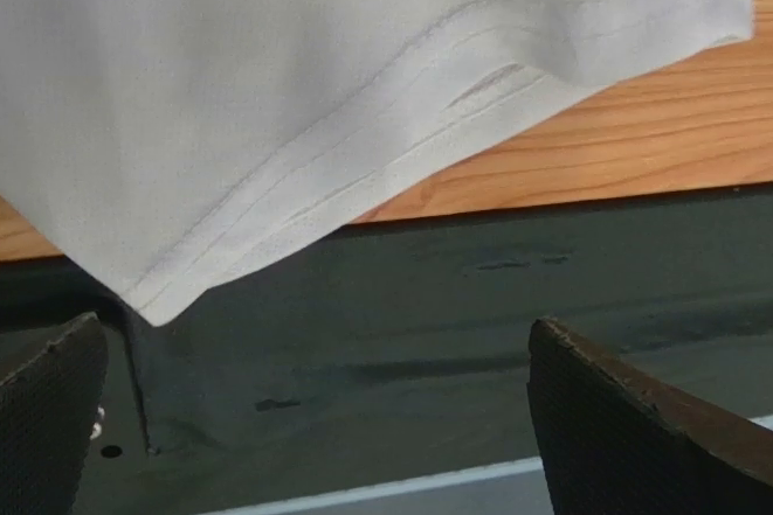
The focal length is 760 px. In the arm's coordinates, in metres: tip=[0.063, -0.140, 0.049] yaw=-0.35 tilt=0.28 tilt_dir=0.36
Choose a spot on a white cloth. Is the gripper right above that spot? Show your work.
White cloth: at (216, 11)
Going straight down, the gripper lands at: (276, 192)
Gap right in the picture: about -0.011 m
Gap up in the picture: about 0.047 m
Picture right, in the arm's axes = (cos(yaw), sin(yaw)) = (cos(-0.35), sin(-0.35)) = (0.939, -0.343)
Picture up, in the arm's axes = (-sin(yaw), cos(yaw)) = (0.343, 0.939)
Move = gap right * picture right + gap up * picture up = -0.011 * (0.939, -0.343) + 0.047 * (0.343, 0.939) = (0.006, 0.048) m
Target = tip + move = (0.063, -0.140) + (0.006, 0.048) = (0.069, -0.092) m
Distance to move = sqrt(0.006^2 + 0.048^2) = 0.048 m
Lined up (within 0.02 m)? 0.048 >= 0.02, so no
